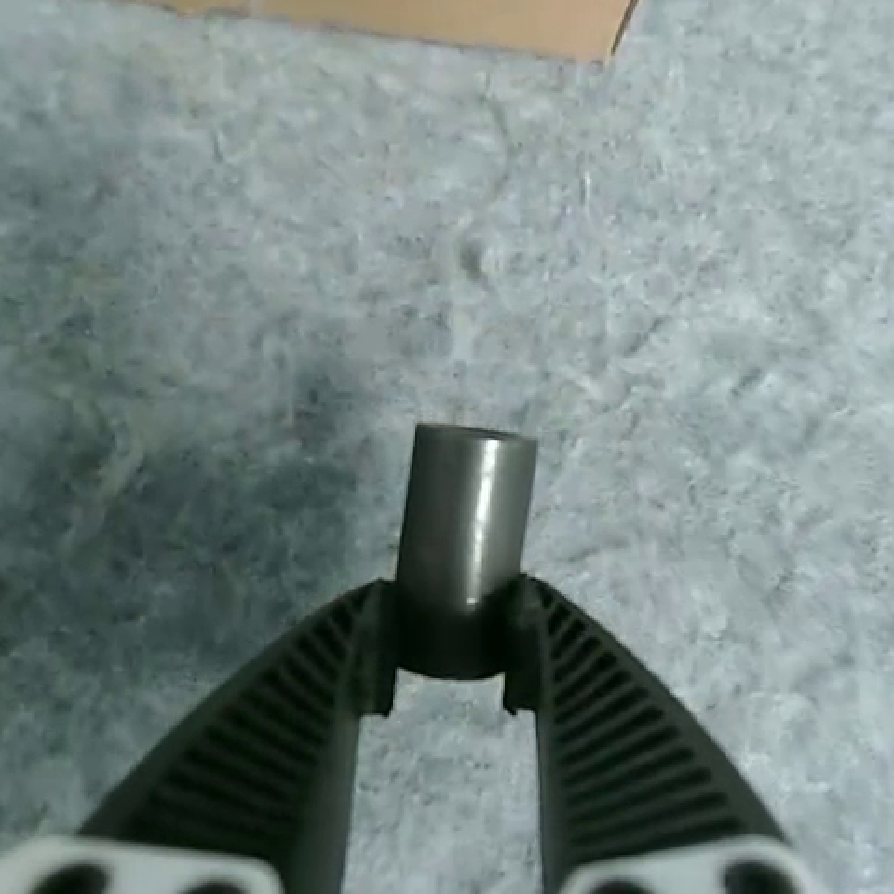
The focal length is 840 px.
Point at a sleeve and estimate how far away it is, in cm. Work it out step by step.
Position in the image: (470, 522)
Opposite edges: (443, 676), (478, 429)
Apparent size = √((478 − 443)² + (676 − 429)²) = 249 px
Real size ≈ 3.7 cm
Depth = focal length × real size / apparent size = 840 × 3.7 / 249 = 12.5 cm
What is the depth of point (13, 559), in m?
0.17
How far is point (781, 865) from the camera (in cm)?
7.4
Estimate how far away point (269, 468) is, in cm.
17.9
